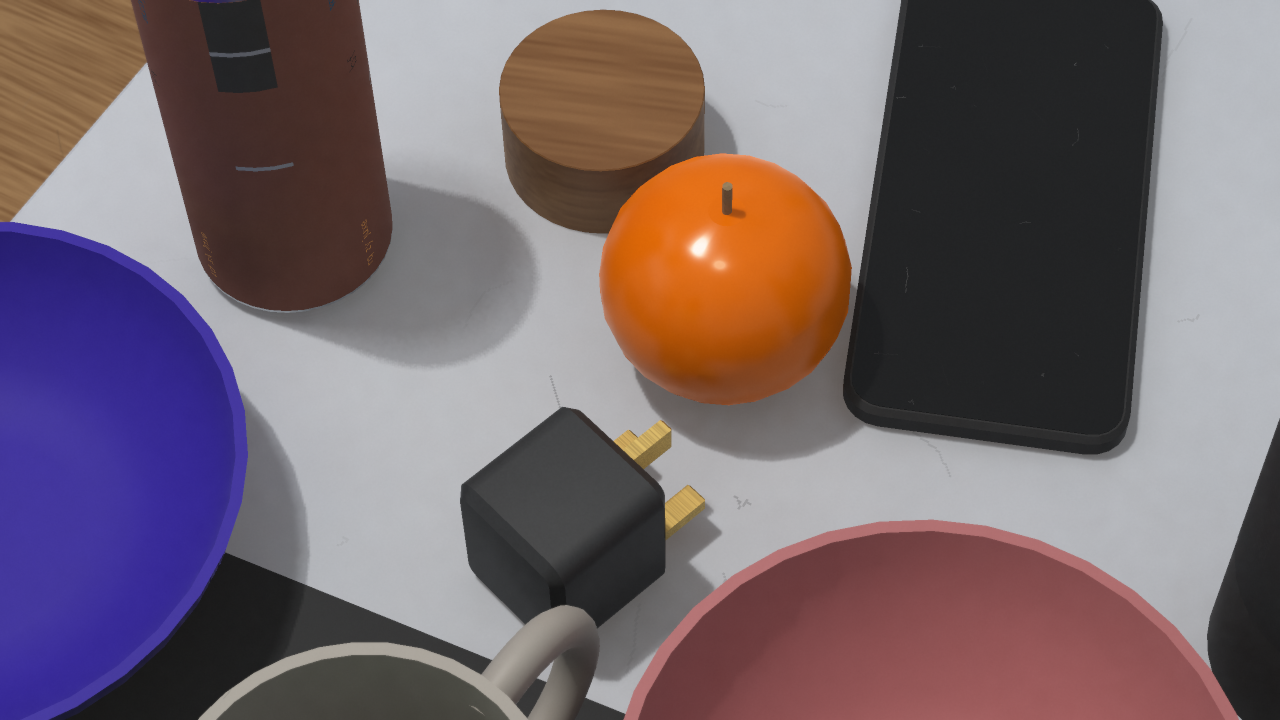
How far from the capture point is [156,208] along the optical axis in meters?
0.735

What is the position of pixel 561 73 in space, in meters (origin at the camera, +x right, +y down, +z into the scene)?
(-0.021, -0.077, 0.722)

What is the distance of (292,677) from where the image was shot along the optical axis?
1.881 ft

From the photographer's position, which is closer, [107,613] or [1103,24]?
[107,613]

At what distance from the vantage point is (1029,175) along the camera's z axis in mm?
727

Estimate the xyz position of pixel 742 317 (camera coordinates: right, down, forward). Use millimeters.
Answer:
(25, -10, 654)

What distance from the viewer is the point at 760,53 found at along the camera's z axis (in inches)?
29.98

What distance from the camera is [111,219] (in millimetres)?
733

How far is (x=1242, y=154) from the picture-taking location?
74.0 centimetres

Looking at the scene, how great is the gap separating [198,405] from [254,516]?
0.032 metres

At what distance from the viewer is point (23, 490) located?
681 mm

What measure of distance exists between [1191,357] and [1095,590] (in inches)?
4.52

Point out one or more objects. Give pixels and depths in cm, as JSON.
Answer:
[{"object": "cylinder", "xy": [597, 113], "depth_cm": 71.4}]

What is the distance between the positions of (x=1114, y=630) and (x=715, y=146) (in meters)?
0.198

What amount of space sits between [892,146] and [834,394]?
77 mm

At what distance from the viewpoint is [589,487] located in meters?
0.636

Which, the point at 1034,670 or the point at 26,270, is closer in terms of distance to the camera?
the point at 1034,670

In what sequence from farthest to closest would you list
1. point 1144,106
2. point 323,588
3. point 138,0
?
point 1144,106 → point 323,588 → point 138,0
